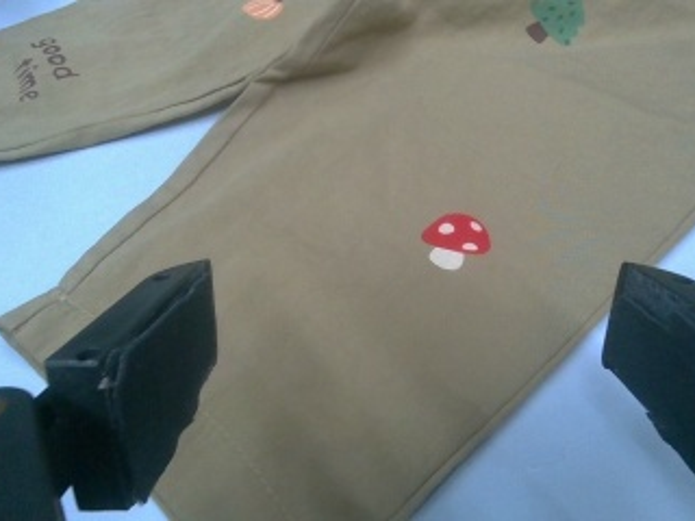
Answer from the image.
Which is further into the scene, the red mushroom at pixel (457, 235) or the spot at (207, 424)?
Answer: the red mushroom at pixel (457, 235)
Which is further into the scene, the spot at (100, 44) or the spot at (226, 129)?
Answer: the spot at (100, 44)
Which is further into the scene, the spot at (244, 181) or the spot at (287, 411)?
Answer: the spot at (244, 181)
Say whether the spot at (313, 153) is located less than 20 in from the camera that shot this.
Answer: yes
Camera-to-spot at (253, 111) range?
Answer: about 8.9 in
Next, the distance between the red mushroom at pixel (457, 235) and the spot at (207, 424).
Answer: about 4.0 in
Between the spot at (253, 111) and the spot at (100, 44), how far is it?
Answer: about 5.0 in
